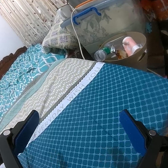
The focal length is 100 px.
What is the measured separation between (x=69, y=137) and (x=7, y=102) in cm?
99.7

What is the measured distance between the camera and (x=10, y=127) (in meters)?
0.433

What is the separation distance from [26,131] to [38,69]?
0.771 metres

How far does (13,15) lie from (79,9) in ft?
6.890

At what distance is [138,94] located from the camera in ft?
0.617

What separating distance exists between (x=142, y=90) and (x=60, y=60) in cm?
52.9

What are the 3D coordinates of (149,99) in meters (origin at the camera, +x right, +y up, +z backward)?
(0.124, -0.030, -0.166)

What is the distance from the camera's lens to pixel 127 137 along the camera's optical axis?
0.147 meters

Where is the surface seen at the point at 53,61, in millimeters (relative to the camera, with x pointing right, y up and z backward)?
(-236, 177, -773)

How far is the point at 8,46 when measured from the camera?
184.3 cm

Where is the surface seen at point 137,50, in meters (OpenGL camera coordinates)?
(0.177, 0.110, -0.297)

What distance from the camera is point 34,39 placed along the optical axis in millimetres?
1899

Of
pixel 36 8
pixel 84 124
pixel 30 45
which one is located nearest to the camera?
pixel 84 124

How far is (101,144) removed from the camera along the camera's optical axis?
6.46 inches

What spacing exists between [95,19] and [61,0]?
0.958 meters

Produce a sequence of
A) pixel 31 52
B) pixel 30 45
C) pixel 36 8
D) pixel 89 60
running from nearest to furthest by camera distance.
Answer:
pixel 89 60
pixel 36 8
pixel 31 52
pixel 30 45

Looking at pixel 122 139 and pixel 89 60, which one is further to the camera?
pixel 89 60

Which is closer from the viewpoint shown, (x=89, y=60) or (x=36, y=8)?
(x=89, y=60)

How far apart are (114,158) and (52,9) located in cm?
158.2

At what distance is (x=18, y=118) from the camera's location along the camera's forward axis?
43.7 cm

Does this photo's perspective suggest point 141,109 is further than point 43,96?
No

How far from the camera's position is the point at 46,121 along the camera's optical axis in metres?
0.296

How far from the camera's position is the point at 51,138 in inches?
9.17
